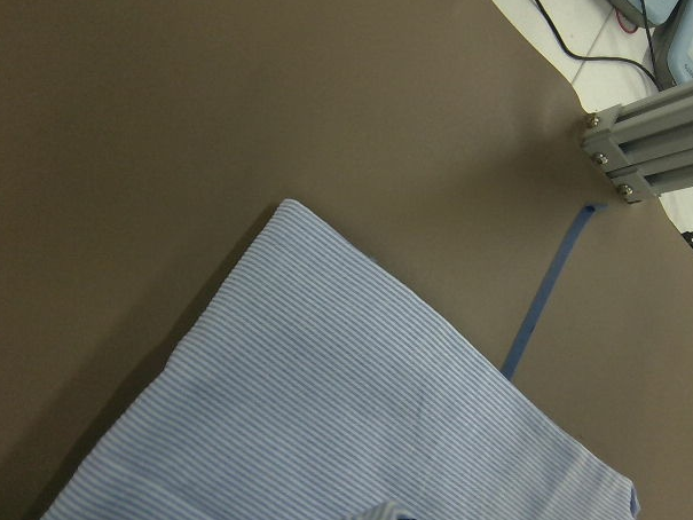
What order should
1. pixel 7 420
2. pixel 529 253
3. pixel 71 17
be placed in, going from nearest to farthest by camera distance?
pixel 7 420
pixel 71 17
pixel 529 253

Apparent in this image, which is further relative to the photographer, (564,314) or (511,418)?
(564,314)

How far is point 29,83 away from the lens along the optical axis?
22.0cm

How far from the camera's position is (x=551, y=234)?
1.164 feet

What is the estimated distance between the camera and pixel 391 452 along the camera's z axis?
0.895ft

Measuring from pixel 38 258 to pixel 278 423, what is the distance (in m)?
0.124

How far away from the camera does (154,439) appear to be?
222mm

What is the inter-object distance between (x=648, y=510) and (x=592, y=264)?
0.179m

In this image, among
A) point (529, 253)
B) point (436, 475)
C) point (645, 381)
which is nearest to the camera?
point (436, 475)

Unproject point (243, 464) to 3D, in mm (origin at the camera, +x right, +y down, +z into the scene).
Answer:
(-45, 90, 235)

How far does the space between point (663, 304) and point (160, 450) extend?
1.222ft

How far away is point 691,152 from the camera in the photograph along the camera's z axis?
33.1 cm

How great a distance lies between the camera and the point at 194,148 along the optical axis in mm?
249

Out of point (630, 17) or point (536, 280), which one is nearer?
point (536, 280)

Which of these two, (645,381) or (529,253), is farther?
(645,381)

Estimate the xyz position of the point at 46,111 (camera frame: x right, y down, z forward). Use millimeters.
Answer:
(-124, -61, 222)

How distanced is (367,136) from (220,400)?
0.158m

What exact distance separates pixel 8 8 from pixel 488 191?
0.857 feet

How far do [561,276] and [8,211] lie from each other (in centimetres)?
31.4

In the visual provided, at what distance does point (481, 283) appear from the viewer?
0.321m

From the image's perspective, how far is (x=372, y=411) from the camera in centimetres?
27.2

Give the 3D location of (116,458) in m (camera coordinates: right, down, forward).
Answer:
(-0.092, 0.080, 0.214)

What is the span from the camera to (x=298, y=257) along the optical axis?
0.265 m
